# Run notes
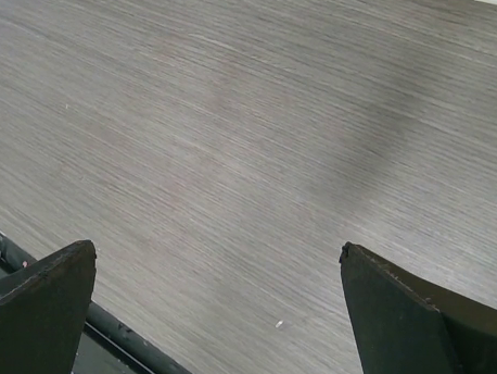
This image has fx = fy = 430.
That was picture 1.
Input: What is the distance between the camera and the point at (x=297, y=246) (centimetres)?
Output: 33.7
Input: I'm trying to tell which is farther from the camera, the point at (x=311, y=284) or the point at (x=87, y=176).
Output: point at (x=87, y=176)
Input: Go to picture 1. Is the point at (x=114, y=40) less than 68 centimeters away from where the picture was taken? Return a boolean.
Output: true
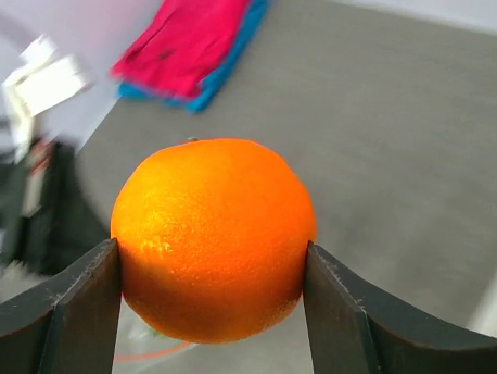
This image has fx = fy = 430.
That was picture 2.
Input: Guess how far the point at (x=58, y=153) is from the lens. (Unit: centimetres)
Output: 28.9
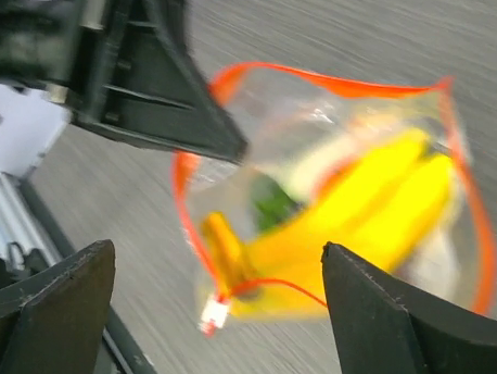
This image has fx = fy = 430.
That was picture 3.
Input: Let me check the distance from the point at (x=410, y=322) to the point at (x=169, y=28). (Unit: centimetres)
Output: 20.7
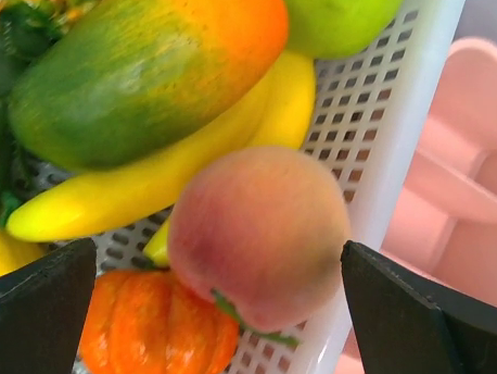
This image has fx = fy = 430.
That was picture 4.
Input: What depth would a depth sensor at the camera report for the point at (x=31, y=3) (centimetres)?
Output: 16.7
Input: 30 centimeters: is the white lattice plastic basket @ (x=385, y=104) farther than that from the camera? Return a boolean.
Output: false
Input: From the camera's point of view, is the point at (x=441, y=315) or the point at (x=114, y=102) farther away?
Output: point at (x=114, y=102)
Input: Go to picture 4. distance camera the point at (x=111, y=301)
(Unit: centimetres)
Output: 18.5
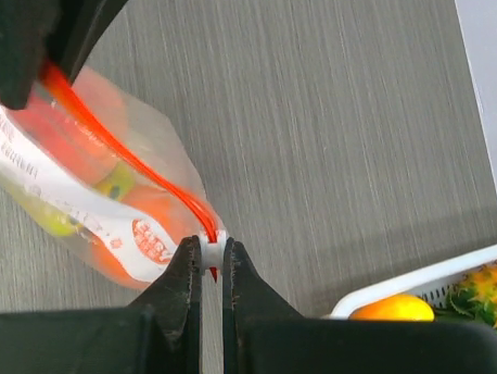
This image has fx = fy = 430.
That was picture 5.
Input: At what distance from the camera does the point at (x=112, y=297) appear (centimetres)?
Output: 37.6
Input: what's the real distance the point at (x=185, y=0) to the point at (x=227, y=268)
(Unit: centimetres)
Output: 41.6
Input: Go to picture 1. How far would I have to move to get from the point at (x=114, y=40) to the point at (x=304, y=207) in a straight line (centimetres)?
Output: 22.3
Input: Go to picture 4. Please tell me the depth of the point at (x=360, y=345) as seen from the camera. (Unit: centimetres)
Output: 12.9
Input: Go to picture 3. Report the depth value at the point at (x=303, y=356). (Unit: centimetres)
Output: 40.8
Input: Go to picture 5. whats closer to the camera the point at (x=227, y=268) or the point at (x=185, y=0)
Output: point at (x=227, y=268)
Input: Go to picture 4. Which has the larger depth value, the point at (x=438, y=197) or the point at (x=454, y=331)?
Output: point at (x=438, y=197)
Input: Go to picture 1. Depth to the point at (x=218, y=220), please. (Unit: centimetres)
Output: 36.0
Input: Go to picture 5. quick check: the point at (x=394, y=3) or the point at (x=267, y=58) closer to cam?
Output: point at (x=267, y=58)
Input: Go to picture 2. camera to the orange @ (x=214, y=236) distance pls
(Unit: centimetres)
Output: 12.3
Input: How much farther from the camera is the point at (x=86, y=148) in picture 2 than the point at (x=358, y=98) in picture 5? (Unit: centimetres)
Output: 22.2
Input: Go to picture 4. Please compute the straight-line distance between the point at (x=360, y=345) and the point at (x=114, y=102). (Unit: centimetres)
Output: 11.3
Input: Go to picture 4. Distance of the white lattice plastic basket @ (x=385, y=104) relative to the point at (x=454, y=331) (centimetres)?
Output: 14.6
